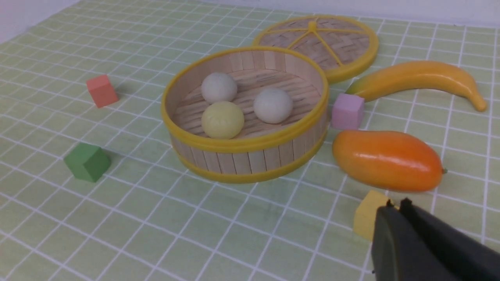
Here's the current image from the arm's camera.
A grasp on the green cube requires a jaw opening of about 2.0 in.
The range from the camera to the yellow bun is 17.2 in.
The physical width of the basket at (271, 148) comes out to 7.8 in.
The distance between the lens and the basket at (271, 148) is 15.7 in.
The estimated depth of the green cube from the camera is 17.5 in.
